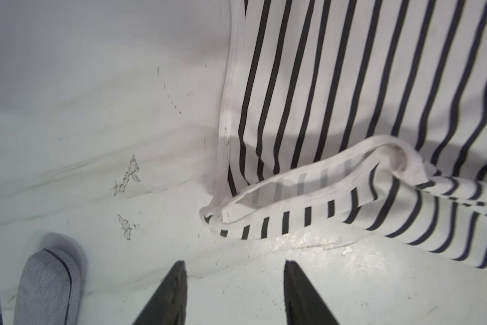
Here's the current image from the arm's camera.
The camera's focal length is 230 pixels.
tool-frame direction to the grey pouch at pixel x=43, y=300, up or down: down
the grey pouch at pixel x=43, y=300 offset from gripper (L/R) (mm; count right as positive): -198
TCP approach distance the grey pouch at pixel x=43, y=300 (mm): 83
